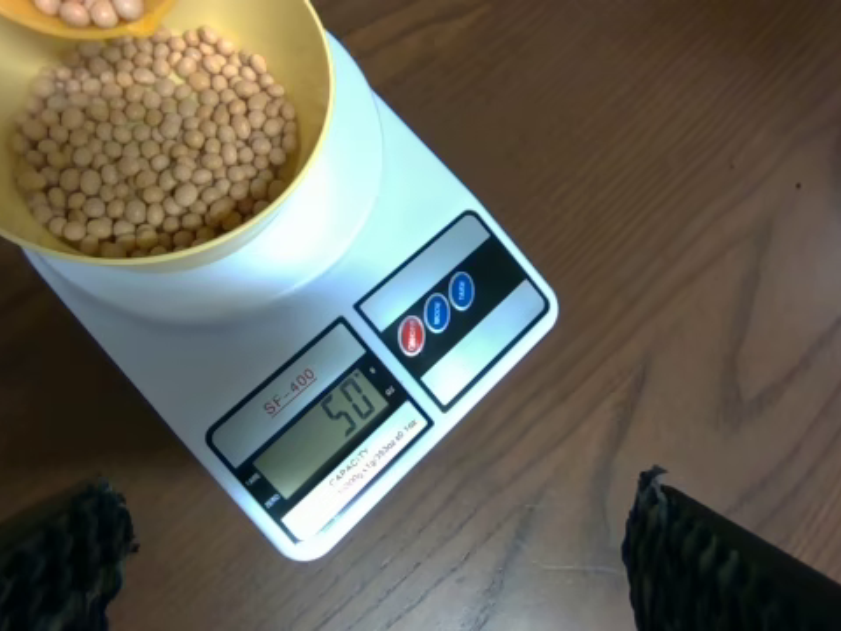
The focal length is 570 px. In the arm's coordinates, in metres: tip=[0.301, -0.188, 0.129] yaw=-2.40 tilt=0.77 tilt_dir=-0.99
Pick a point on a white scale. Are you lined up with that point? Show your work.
White scale: pixel (314, 351)
Spot straight below the gripper: (330, 504)
Offset right in the picture ≈ -0.009 m
Offset up in the picture ≈ 0.056 m
Picture right, in the arm's axes = (cos(yaw), sin(yaw)) = (cos(-2.40), sin(-2.40)) = (-0.737, -0.675)
Picture up, in the arm's axes = (-sin(yaw), cos(yaw)) = (0.675, -0.737)
Move = offset right · picture right + offset up · picture up = -0.009 · (-0.737, -0.675) + 0.056 · (0.675, -0.737) = (0.044, -0.035) m
Goal = tip + move = (0.301, -0.188) + (0.044, -0.035) = (0.345, -0.223) m
Length of the move = √(0.044² + (-0.035)²) = 0.056 m
Lined up (within 0.02 m)? 0.056 ≥ 0.02, so no
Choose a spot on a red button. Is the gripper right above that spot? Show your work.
Red button: pixel (410, 330)
Spot straight below the gripper: (330, 504)
Offset right in the picture ≈ 0.030 m
Offset up in the picture ≈ 0.066 m
Picture right, in the arm's axes = (cos(yaw), sin(yaw)) = (cos(-2.40), sin(-2.40)) = (-0.737, -0.675)
Picture up, in the arm's axes = (-sin(yaw), cos(yaw)) = (0.675, -0.737)
Move = offset right · picture right + offset up · picture up = 0.030 · (-0.737, -0.675) + 0.066 · (0.675, -0.737) = (0.022, -0.069) m
Goal = tip + move = (0.301, -0.188) + (0.022, -0.069) = (0.323, -0.257) m
Length of the move = √(0.022² + (-0.069)²) = 0.072 m
Lined up (within 0.02 m)? 0.072 ≥ 0.02, so no
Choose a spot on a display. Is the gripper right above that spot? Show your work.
Display: pixel (349, 409)
Spot straight below the gripper: (330, 504)
Offset right in the picture ≈ 0.006 m
Offset up in the picture ≈ 0.035 m
Picture right, in the arm's axes = (cos(yaw), sin(yaw)) = (cos(-2.40), sin(-2.40)) = (-0.737, -0.675)
Picture up, in the arm's axes = (-sin(yaw), cos(yaw)) = (0.675, -0.737)
Move = offset right · picture right + offset up · picture up = 0.006 · (-0.737, -0.675) + 0.035 · (0.675, -0.737) = (0.019, -0.030) m
Goal = tip + move = (0.301, -0.188) + (0.019, -0.030) = (0.320, -0.218) m
Length of the move = √(0.019² + (-0.030)²) = 0.036 m
Lined up (within 0.02 m)? 0.036 ≥ 0.02, so no
